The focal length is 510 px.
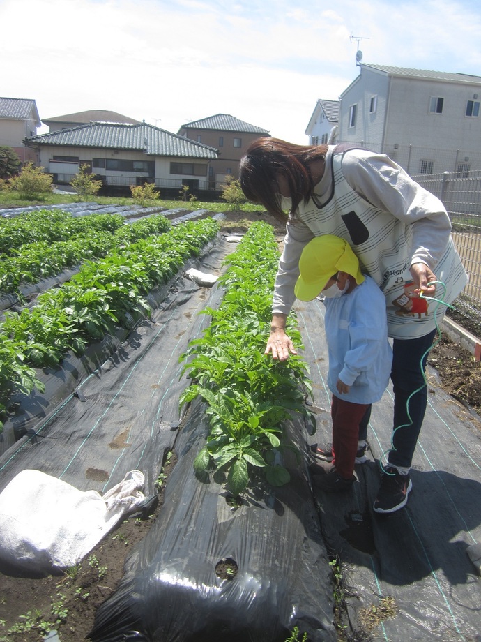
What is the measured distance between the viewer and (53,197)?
2519cm

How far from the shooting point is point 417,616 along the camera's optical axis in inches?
73.8

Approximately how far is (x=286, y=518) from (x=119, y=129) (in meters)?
38.0

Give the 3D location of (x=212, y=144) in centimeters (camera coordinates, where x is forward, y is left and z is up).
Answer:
(4281, 231, 1478)

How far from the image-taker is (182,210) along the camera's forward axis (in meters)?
22.1

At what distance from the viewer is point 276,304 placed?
2648mm

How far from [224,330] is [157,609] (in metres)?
1.89

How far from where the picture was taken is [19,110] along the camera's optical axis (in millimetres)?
43094

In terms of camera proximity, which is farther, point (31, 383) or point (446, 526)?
point (31, 383)

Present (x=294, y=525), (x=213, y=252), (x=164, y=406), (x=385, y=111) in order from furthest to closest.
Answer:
(x=385, y=111) > (x=213, y=252) > (x=164, y=406) > (x=294, y=525)

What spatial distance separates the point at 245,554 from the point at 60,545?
0.78 m

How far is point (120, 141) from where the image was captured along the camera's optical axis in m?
34.0

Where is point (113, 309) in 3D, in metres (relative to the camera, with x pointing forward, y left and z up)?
(4.85, 1.21, 0.11)

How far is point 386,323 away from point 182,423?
5.11 feet

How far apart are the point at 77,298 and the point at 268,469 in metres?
2.78

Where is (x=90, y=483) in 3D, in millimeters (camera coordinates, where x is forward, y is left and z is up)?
(2828, 833, -903)

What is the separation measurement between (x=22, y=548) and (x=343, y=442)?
4.74 ft

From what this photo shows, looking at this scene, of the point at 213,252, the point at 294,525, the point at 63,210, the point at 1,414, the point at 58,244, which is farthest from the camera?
the point at 63,210

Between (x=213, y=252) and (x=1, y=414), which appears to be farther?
(x=213, y=252)

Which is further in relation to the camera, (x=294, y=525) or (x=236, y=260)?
(x=236, y=260)

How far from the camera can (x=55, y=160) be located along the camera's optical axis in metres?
33.0

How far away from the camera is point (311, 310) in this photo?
6.19m

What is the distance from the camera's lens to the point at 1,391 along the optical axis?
305 cm
